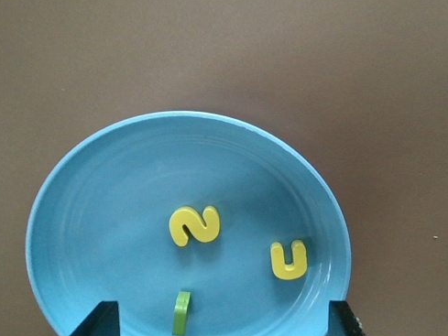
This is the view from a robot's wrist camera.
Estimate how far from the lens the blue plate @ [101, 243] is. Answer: 9.0 inches
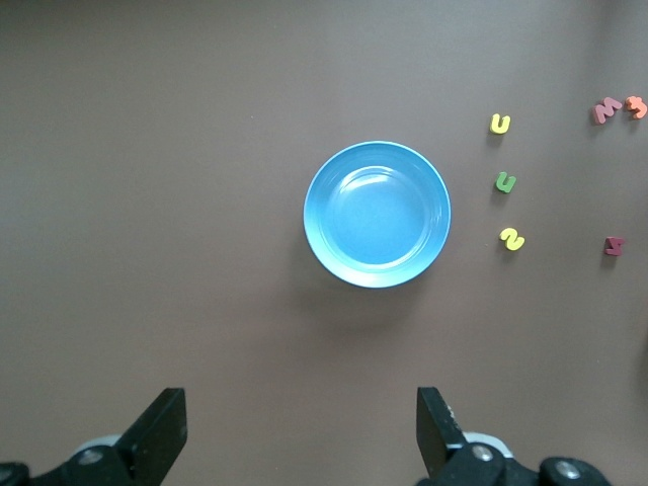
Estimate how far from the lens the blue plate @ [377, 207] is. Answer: 21.4 inches
